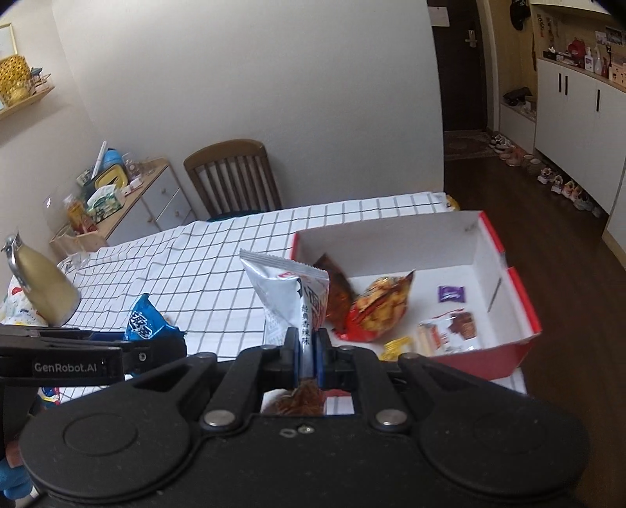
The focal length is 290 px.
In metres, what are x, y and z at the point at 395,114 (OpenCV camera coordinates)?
(0.369, -0.637, 1.060)

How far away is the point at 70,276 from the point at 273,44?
1104mm

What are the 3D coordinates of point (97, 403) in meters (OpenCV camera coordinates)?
(-0.050, 0.033, 0.050)

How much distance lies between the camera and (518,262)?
4.118 feet

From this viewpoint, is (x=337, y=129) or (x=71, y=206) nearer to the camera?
(x=71, y=206)

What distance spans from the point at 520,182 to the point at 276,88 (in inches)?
74.10

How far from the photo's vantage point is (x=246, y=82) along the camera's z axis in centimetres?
99.0

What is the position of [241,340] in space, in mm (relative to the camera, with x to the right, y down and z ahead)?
(-100, 113, 428)

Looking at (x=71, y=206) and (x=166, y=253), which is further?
(x=71, y=206)

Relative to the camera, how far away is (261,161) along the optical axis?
1102mm

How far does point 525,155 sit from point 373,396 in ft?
8.78

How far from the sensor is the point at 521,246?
4.333 feet

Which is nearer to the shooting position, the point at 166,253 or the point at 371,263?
the point at 371,263

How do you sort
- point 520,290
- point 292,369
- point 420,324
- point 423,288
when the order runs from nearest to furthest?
point 292,369
point 520,290
point 420,324
point 423,288

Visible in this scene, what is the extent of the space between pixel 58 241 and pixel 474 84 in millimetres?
3282

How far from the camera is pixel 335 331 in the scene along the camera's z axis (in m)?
0.39

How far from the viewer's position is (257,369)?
8.1 centimetres

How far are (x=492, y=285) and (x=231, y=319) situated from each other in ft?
1.31

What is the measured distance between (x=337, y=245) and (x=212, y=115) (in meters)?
1.01

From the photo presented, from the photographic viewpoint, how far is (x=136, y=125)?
42.83 inches

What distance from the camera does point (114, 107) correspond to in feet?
3.30

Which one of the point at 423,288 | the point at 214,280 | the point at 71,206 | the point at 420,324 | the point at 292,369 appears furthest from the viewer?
the point at 71,206

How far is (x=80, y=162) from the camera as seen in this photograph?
38.75 inches
